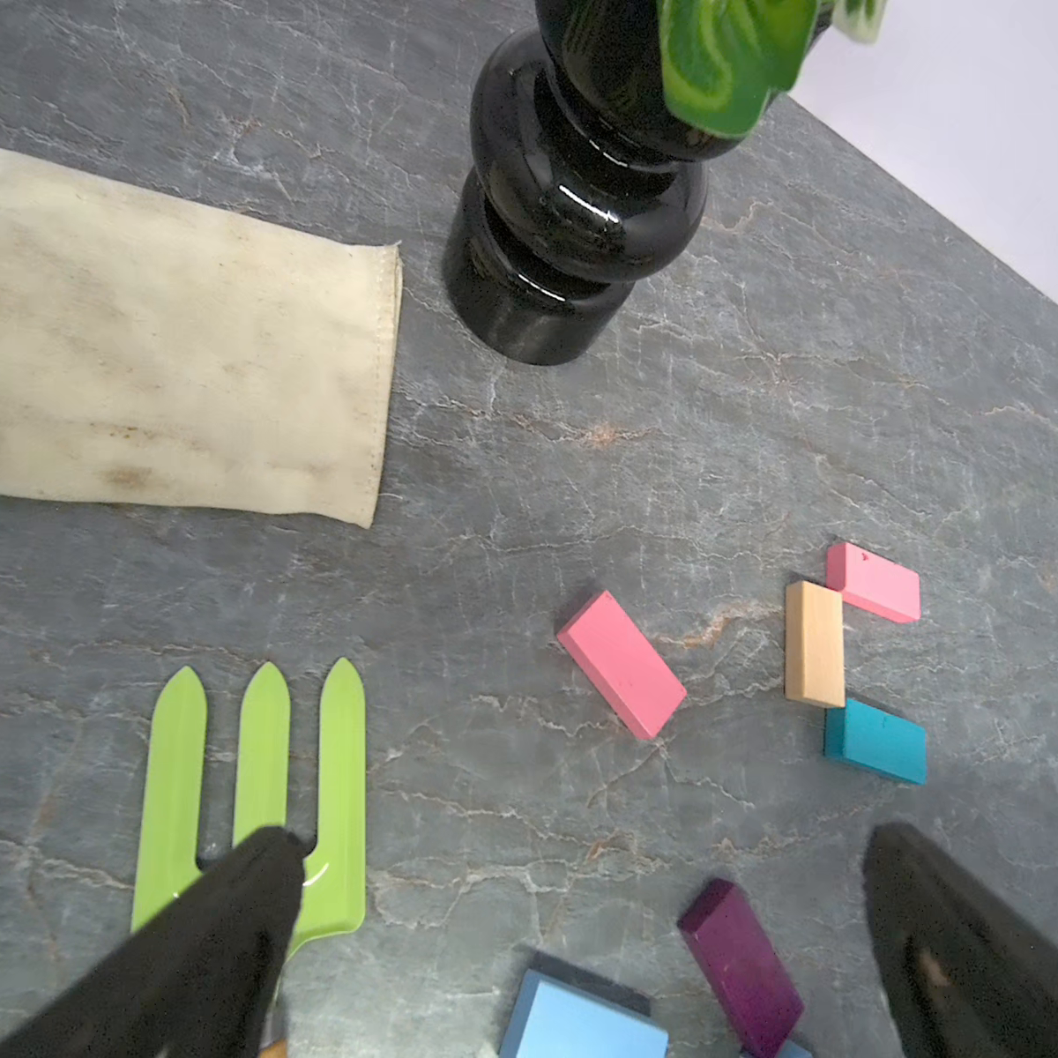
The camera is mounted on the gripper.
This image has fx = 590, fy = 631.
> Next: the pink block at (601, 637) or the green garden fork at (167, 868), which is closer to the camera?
The green garden fork
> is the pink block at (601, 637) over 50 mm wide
No
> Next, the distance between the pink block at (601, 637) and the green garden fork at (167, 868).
174 mm
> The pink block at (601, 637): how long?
61 mm
